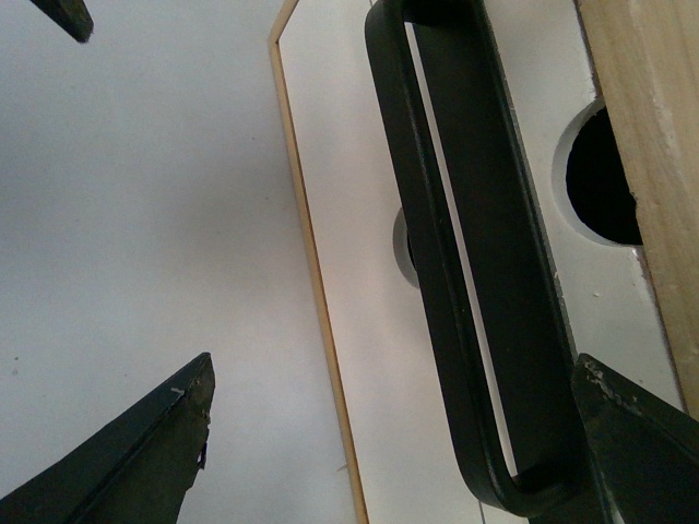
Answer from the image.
Operator: Range to the handle at (x=437, y=273)? Reply in plain English.
Robot: The handle at (x=437, y=273) sits about 12.3 centimeters away.
Operator: Which one is closer up, the surface at (x=595, y=433) or the surface at (x=68, y=430)? Reply in plain English.
Robot: Pretty sure it's the surface at (x=595, y=433).
Operator: Please report the distance between the lens and the surface at (x=78, y=431). Reply in plain English.
Robot: Roughly 20.9 centimeters.
